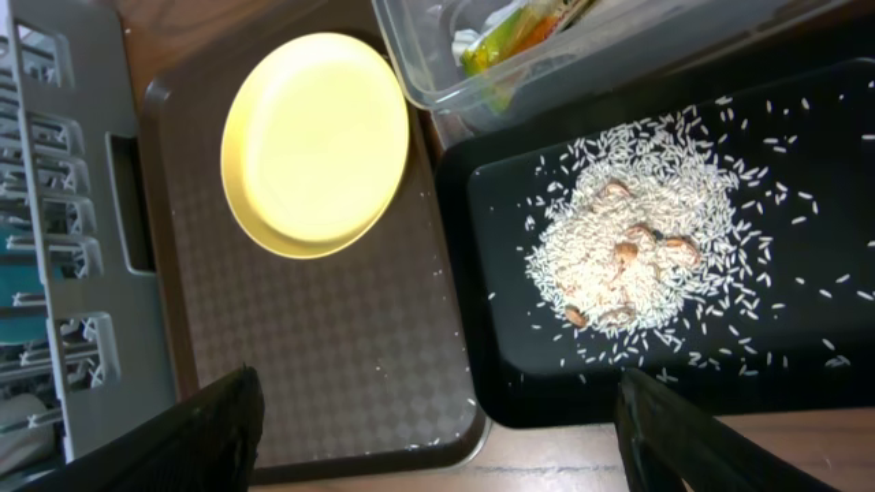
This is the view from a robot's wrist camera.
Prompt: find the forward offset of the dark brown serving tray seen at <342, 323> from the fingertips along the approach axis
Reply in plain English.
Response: Measured along the approach axis, the fingertips are short of the dark brown serving tray seen at <342, 323> by 232mm.

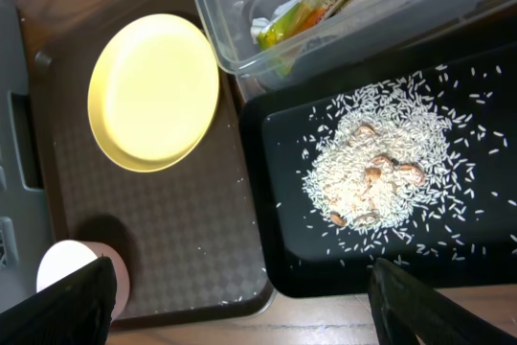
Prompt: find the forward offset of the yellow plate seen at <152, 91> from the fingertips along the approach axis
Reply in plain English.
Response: Measured along the approach axis, the fingertips are short of the yellow plate seen at <152, 91> by 313mm.

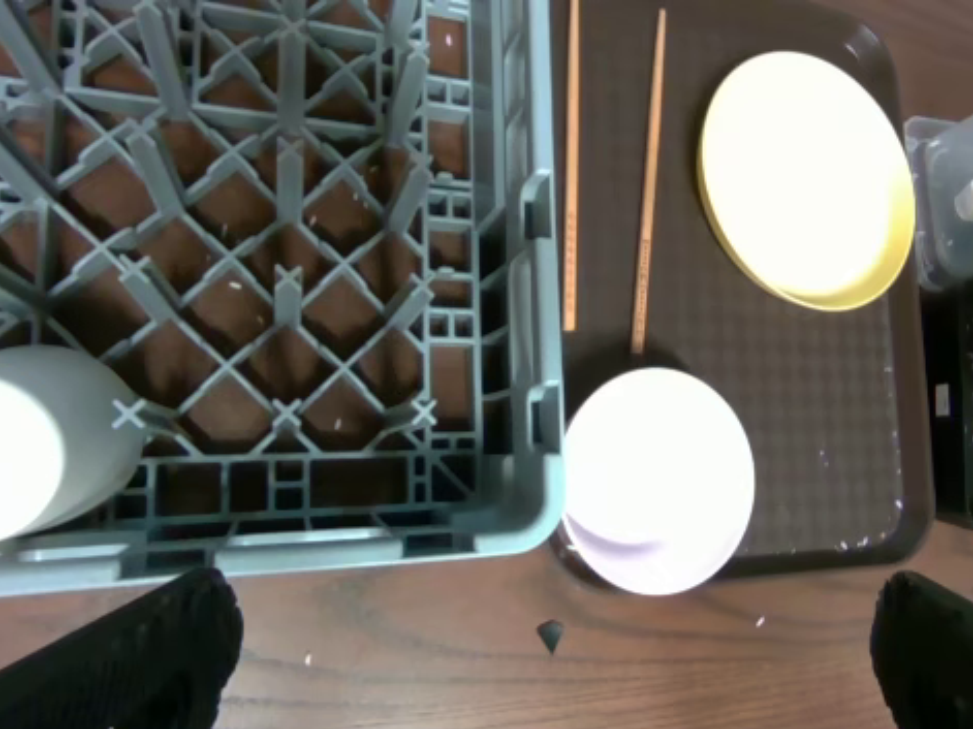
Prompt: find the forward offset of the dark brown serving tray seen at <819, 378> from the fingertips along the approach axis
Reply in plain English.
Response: Measured along the approach axis, the fingertips are short of the dark brown serving tray seen at <819, 378> by 345mm.

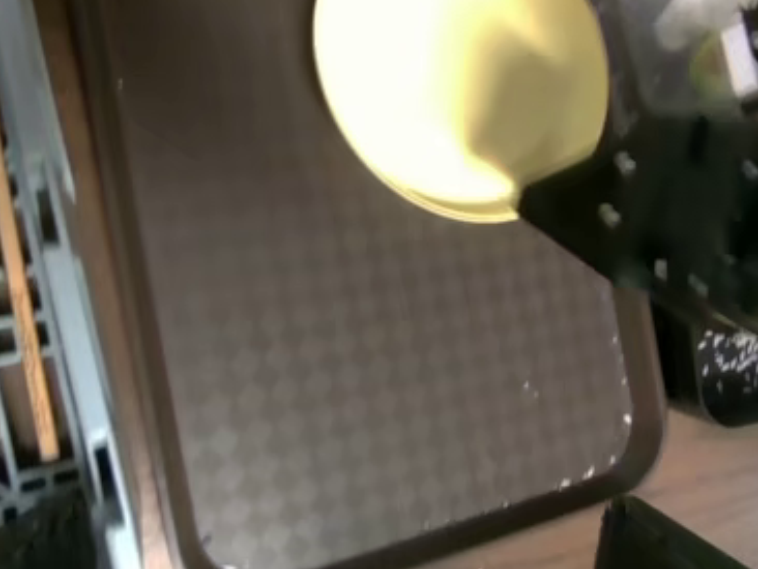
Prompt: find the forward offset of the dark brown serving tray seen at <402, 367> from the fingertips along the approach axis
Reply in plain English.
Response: Measured along the approach axis, the fingertips are short of the dark brown serving tray seen at <402, 367> by 241mm.

